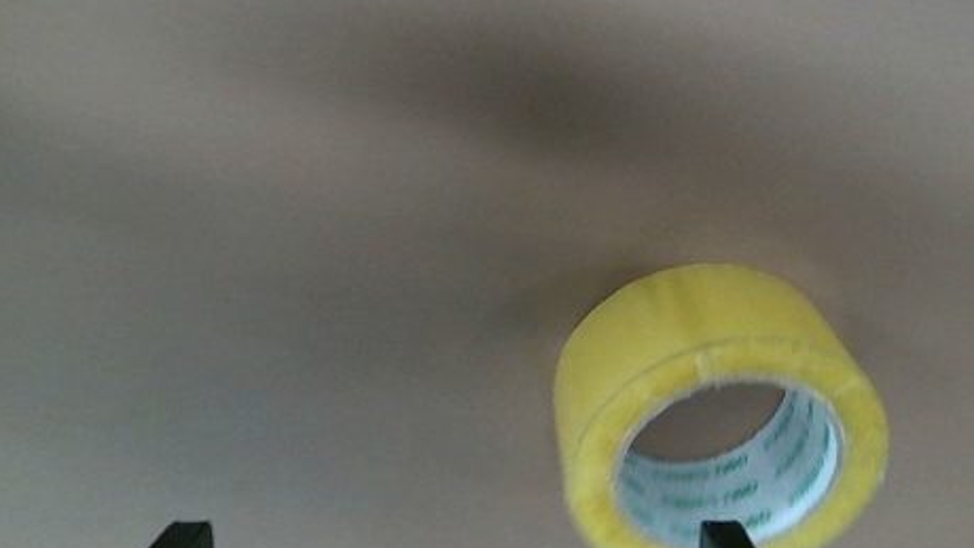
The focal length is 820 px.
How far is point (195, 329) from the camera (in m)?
0.297
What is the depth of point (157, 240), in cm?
28.1
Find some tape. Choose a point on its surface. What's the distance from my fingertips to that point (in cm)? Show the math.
Where the fingertips would meet: pixel (459, 539), depth ~ 16.4 cm
Tape: pixel (684, 331), depth ~ 26.2 cm
Forward = object depth - fingertip depth = 26.2 - 16.4 = 9.8 cm
Right of the fingertips ~ 6.6 cm
Down from the fingertips ~ -3.0 cm
Distance = sqrt(forward**2 + right**2 + down**2) = sqrt(9.8**2 + 6.6**2 + (-3.0)**2) = 12.2 cm
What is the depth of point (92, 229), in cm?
27.7
